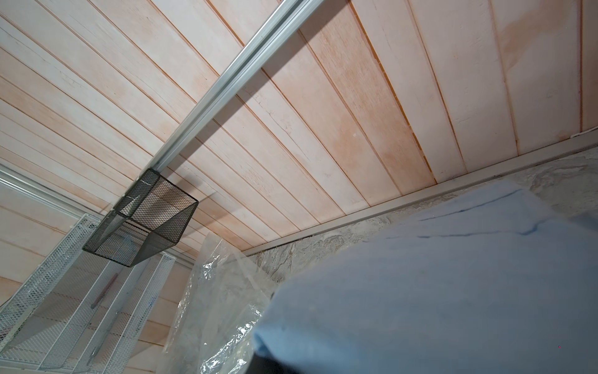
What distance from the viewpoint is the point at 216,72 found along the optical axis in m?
0.342

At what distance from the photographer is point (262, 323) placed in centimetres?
7.5

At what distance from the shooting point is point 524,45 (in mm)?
250

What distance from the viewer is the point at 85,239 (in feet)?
2.118

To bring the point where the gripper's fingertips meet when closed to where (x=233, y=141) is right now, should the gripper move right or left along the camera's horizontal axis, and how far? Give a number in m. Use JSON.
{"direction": "left", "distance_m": 0.113}

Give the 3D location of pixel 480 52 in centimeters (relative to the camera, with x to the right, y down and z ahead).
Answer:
(24.4, -15.5, 26.2)

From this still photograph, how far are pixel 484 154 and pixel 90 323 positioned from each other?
3.380 feet

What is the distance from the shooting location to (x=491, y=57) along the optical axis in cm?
26.3

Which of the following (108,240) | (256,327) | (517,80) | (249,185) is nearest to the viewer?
(256,327)

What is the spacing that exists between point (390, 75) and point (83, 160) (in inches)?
29.04

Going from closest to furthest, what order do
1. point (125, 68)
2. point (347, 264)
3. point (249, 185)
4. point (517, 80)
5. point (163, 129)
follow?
point (347, 264) < point (517, 80) < point (125, 68) < point (163, 129) < point (249, 185)

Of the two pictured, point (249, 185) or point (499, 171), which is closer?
point (499, 171)

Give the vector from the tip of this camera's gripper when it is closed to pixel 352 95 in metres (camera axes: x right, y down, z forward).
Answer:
(0.103, -0.183, 0.236)

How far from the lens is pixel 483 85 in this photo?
285 mm

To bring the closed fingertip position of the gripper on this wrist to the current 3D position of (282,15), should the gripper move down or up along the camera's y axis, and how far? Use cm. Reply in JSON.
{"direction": "up", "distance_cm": 23.9}

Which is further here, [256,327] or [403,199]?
[403,199]

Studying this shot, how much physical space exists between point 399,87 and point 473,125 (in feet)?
0.436

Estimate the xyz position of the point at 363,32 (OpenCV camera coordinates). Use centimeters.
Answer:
(10.1, -18.6, 27.2)

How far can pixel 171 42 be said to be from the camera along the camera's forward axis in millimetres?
321

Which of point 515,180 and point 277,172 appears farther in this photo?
point 277,172

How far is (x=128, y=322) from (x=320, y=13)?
0.896m

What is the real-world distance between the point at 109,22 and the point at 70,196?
63.0 cm

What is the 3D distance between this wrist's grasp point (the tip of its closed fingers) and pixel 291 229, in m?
0.533

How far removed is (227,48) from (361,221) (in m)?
0.422

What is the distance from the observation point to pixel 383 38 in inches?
10.68

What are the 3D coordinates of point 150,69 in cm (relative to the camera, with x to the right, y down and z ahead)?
(-23.4, -18.4, 35.8)

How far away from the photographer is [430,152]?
14.53 inches
